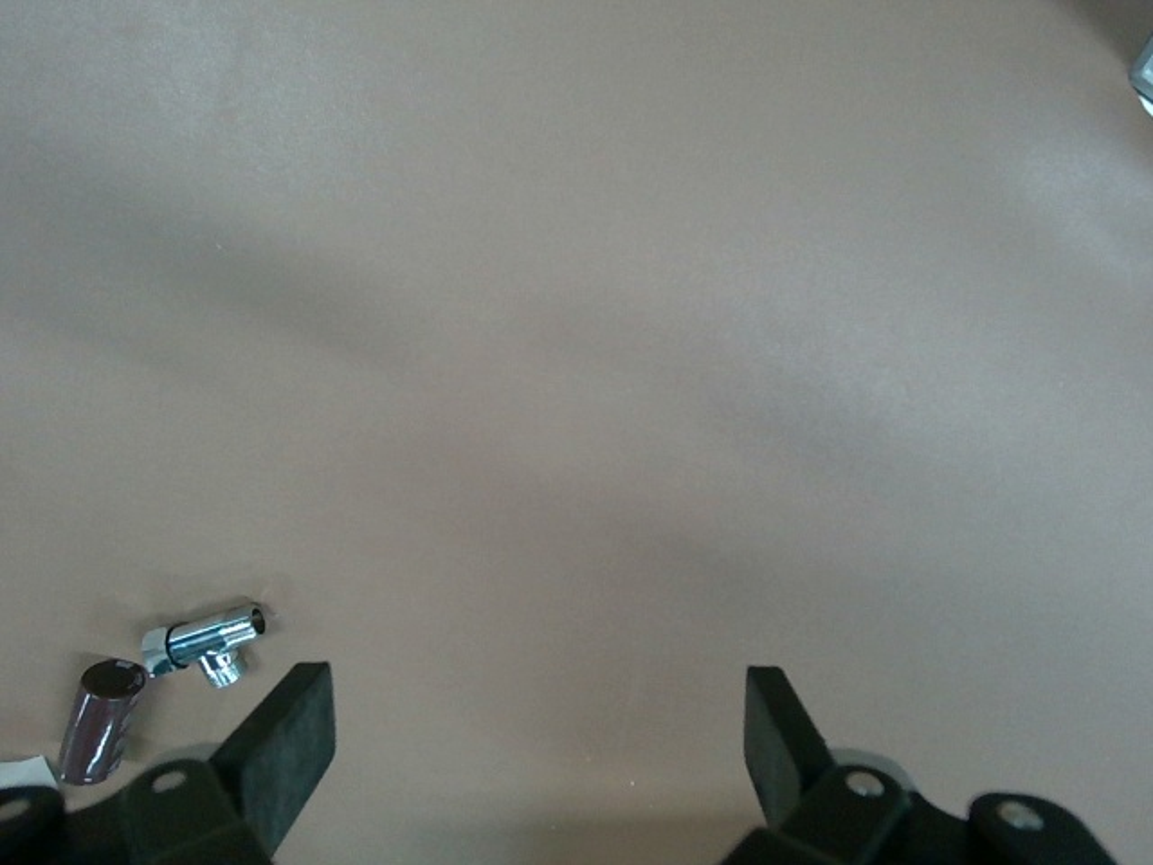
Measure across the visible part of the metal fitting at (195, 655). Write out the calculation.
Actual size ~ 5.4 cm
Opposite edges: (146, 669), (252, 641)
Size in the image = sqrt((252 - 146)**2 + (669 - 641)**2) = 110 px
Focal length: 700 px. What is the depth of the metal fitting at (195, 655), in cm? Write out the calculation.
Distance from the camera = focal length * actual size / size in the image = 700 * 5.4 / 110 = 34.4 cm
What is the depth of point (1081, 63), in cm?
33.9
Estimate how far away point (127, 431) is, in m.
0.34
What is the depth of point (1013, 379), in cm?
38.7
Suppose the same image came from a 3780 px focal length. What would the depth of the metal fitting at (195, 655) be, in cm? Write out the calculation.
Distance from the camera = focal length * actual size / size in the image = 3780 * 5.4 / 110 = 185.6 cm
